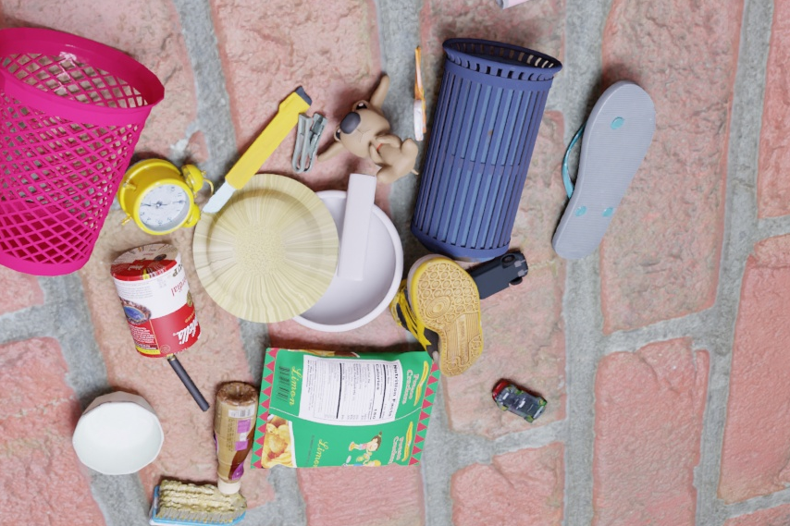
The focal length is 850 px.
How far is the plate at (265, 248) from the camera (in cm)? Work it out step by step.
Edge pixels: (265, 173), (265, 323)
Real size parallel to the image plane ~ 18.3 cm
Apparent size = 323 - 173 = 150 px
Distance = focal length * real size / apparent size = 850 * 18.3 / 150 = 103.7 cm
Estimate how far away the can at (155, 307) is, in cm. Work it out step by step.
Edge pixels: (138, 246), (173, 354)
Real size parallel to the image plane ~ 14.2 cm
Apparent size = sqrt((173 - 138)**2 + (354 - 246)**2) = 114 px
Distance = focal length * real size / apparent size = 850 * 14.2 / 114 = 105.9 cm
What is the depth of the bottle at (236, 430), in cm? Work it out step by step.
Edge pixels: (238, 380), (224, 494)
Real size parallel to the image plane ~ 16.0 cm
Apparent size = sqrt((238 - 224)**2 + (494 - 380)**2) = 115 px
Distance = focal length * real size / apparent size = 850 * 16.0 / 115 = 118.3 cm
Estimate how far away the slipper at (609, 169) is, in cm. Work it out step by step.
Edge pixels: (640, 87), (555, 252)
Real size parallel to the image plane ~ 24.9 cm
Apparent size = sqrt((640 - 555)**2 + (252 - 87)**2) = 186 px
Distance = focal length * real size / apparent size = 850 * 24.9 / 186 = 113.8 cm
